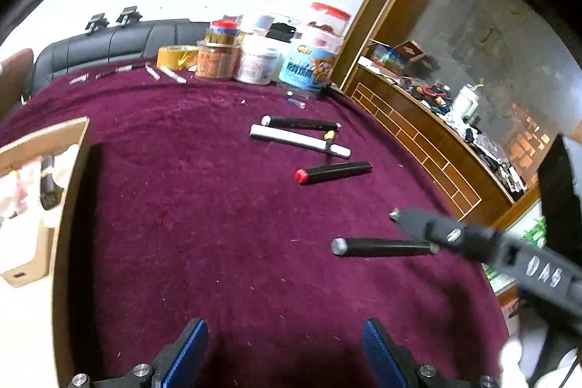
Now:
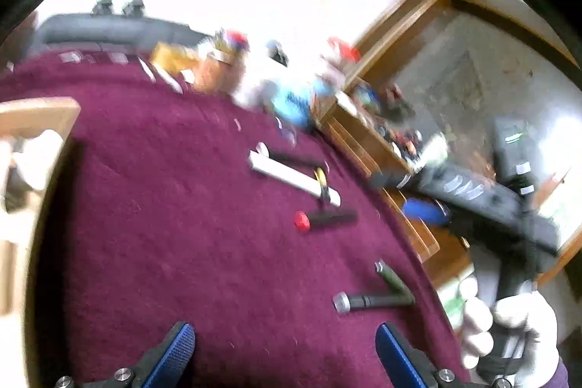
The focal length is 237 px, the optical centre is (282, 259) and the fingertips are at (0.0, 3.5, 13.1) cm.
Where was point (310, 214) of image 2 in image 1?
[314, 168]
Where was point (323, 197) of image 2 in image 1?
[328, 150]
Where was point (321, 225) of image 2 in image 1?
[324, 177]
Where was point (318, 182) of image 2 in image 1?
[324, 139]
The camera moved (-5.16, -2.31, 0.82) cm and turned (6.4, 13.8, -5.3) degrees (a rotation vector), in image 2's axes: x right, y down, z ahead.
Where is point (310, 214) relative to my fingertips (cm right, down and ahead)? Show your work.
Same point in image 1: (314, 168)
Lens distortion: small
Without the rotation = (314, 168) rotated by (-6.4, -13.8, 5.3) degrees = (263, 198)
Disparity in x = 263 − 310 = -47 px
Pixels from centre = 263 − 282 = -19 px
Depth = (focal length × move right − pixels from centre × move ahead) ÷ disparity = (237 × (-5.16) − (-19) × 0.82) ÷ (-47) = (-1222.92 − (-15.58)) ÷ (-47) = -1207.34 ÷ (-47) = 25.7 cm
Right of the camera ≈ 3.1 cm
Down from the camera ≈ -5.0 cm
From the fingertips = (right, down, depth) − fingertips = (3.1, -5.0, 25.7) − (0.0, 3.5, 13.1) = (3.1, -8.5, 12.6) cm
Between the fingers? no
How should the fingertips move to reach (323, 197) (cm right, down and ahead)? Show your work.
Same point in image 1: (328, 150)
Lens distortion: too large to triangulate
Estimated depth ≈ 30.9 cm
Right of the camera ≈ 5.5 cm
Down from the camera ≈ -8.4 cm
From the fingertips = (right, down, depth) − fingertips = (5.5, -8.4, 30.9) − (0.0, 3.5, 13.1) = (5.5, -11.9, 17.8) cm
Between the fingers? no
